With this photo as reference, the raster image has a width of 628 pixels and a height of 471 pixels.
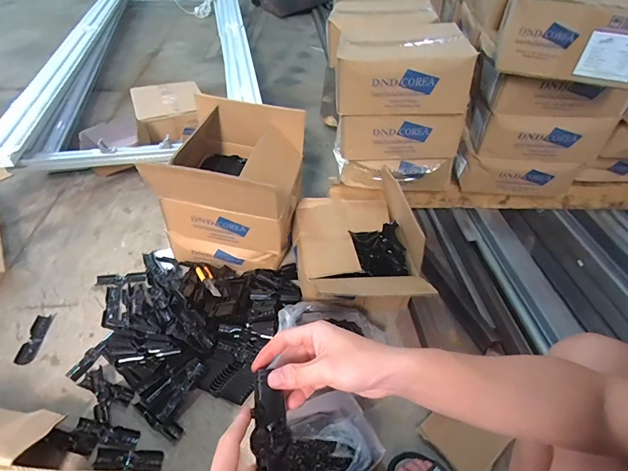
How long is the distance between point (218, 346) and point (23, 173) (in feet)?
3.264

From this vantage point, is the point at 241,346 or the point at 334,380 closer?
the point at 334,380

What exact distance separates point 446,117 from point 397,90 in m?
0.136

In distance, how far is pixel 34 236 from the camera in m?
1.148

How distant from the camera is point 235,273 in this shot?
1.075 metres

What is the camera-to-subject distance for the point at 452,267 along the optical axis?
1.047 m

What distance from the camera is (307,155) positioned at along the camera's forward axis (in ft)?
4.881

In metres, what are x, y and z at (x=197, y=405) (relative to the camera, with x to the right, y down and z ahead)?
(-0.250, 0.365, 0.788)

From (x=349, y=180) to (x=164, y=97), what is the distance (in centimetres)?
94.6

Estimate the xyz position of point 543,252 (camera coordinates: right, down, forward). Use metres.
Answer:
(0.663, 0.049, 1.060)

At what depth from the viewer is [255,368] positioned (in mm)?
400

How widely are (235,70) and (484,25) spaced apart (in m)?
0.996

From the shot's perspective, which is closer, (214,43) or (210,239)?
(210,239)

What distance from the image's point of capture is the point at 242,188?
2.535 ft

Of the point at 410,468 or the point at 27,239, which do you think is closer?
the point at 410,468

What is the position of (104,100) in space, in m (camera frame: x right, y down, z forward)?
(-1.029, -0.665, 1.806)

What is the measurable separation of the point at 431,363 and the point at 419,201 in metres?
0.841

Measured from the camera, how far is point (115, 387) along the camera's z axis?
808 millimetres

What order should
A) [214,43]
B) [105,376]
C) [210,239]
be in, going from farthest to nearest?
[214,43] > [210,239] > [105,376]

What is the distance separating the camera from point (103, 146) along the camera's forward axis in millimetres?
1185

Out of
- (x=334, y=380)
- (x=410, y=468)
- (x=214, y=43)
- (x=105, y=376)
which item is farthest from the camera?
(x=214, y=43)

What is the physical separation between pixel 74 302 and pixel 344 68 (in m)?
0.901

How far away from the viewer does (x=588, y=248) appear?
1.079 meters
